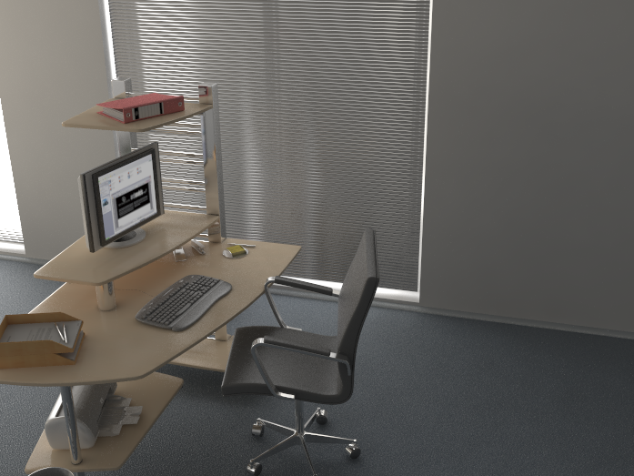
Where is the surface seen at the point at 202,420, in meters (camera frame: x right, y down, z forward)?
(-0.57, 0.91, 4.04)

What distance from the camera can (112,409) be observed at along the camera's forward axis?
365cm

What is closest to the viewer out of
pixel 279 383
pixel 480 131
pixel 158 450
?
pixel 279 383

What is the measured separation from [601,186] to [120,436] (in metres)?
2.82

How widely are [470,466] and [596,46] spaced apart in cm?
220

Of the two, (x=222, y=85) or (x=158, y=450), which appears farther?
(x=222, y=85)

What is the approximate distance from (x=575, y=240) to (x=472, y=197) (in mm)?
624

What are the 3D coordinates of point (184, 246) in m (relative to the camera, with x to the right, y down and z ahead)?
(-0.69, 0.04, 4.19)

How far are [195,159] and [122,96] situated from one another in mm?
1129

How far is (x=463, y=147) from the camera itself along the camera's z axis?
455 centimetres

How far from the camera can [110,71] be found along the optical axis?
197 inches

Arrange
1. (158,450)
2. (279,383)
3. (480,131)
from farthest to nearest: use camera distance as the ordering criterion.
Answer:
(480,131)
(158,450)
(279,383)

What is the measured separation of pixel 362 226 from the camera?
4.99m

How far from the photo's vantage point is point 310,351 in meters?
3.24

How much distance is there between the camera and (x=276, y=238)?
17.0 ft

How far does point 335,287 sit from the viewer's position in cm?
522

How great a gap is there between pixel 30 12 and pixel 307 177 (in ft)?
6.54

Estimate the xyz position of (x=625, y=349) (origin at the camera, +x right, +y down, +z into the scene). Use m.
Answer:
(1.75, 0.63, 4.60)

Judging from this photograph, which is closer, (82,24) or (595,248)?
(595,248)

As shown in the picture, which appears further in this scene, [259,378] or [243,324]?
[243,324]

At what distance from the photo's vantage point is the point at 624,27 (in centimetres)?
407

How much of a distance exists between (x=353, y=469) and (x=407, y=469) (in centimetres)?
25

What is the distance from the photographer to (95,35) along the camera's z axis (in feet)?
16.0
